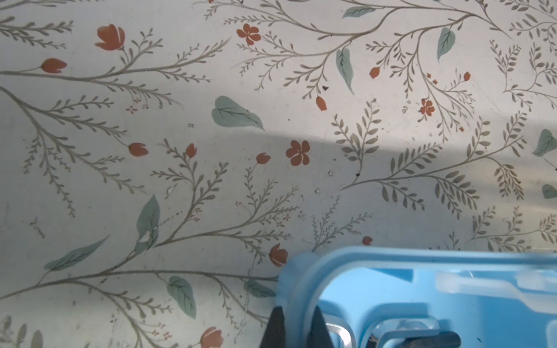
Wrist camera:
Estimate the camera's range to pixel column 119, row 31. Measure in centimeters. 15.9
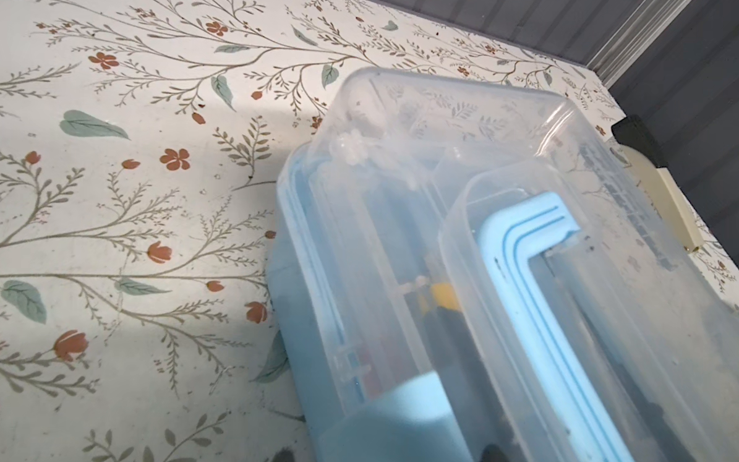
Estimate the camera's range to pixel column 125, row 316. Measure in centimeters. 19.4
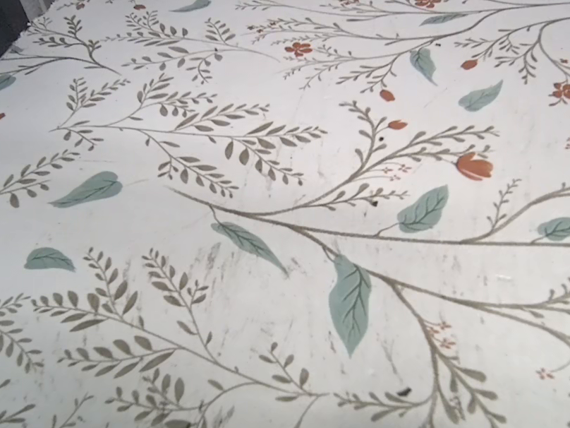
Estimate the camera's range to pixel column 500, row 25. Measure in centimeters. 29.3
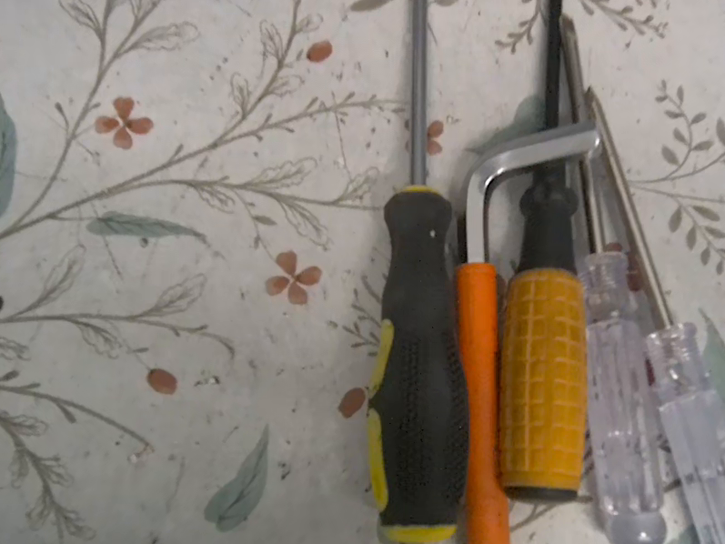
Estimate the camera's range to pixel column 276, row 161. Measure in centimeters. 18.6
